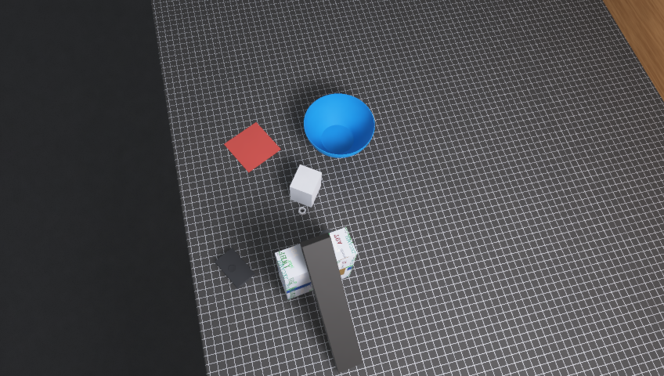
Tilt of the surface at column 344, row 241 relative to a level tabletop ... 0 degrees
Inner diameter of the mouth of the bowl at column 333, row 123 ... 13.2 centimetres
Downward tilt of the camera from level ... 66 degrees
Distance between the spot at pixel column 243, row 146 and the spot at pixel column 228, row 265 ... 24.2 centimetres
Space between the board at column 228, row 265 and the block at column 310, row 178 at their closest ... 14.1 centimetres
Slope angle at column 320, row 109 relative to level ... 64 degrees
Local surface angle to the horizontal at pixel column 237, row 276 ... 0 degrees
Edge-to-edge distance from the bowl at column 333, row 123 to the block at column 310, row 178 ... 3.9 centimetres
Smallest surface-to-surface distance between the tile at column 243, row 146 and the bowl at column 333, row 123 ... 6.6 centimetres
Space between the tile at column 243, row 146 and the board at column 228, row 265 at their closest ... 15.4 centimetres
